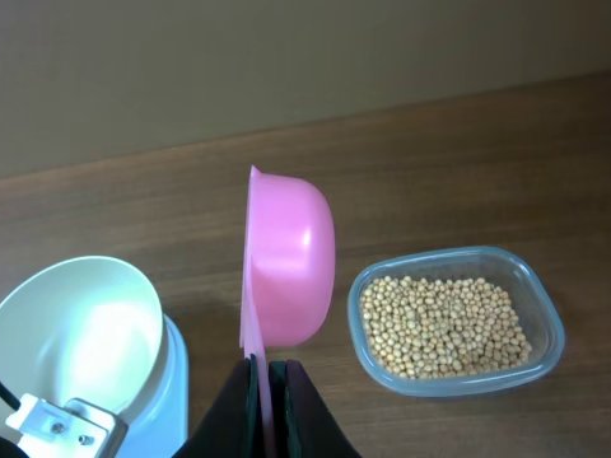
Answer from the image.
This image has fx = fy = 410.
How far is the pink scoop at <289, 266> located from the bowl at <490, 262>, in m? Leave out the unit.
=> 0.330
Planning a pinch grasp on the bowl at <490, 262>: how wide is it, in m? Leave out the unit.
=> 0.162
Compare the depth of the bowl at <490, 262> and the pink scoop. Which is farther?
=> bowl
